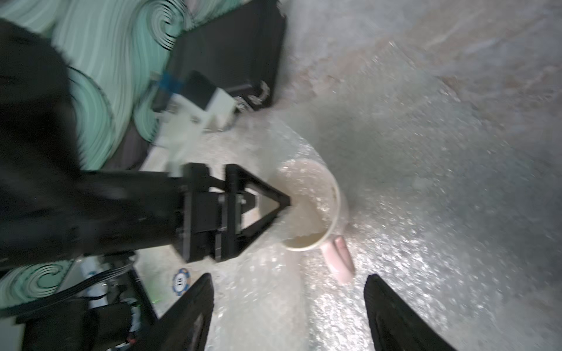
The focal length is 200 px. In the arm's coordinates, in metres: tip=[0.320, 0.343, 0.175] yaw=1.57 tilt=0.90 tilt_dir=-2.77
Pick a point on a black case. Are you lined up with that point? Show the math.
Black case: at (231, 49)
Spot straight below the gripper: (330, 271)
Offset right in the picture ~ -0.171 m
Offset up in the picture ~ 0.354 m
Picture right, in the arm's axes = (cos(yaw), sin(yaw)) = (cos(1.57), sin(1.57)) = (0.001, 1.000)
Picture up, in the arm's axes = (-sin(yaw), cos(yaw)) = (-1.000, 0.001)
Move = offset right * picture right + offset up * picture up = -0.171 * (0.001, 1.000) + 0.354 * (-1.000, 0.001) = (-0.354, -0.171) m
New position = tip + move = (0.320, 0.343) + (-0.354, -0.171) = (-0.034, 0.172) m
Length of the move = sqrt((-0.354)**2 + (-0.171)**2) = 0.393 m
Lined up (within 0.02 m)? 0.393 >= 0.02, so no
